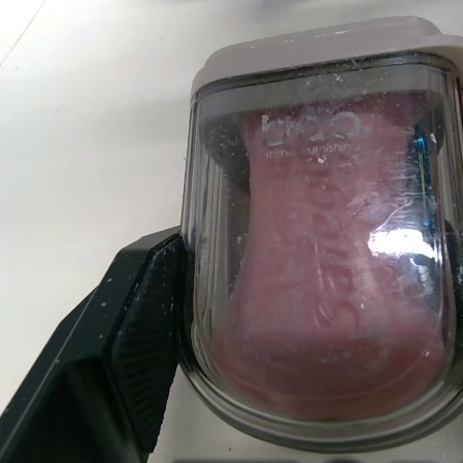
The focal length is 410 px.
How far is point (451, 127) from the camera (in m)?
0.082
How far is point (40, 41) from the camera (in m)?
0.239
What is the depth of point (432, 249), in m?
0.073
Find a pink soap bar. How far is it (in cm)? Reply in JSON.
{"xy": [329, 334], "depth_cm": 6.8}
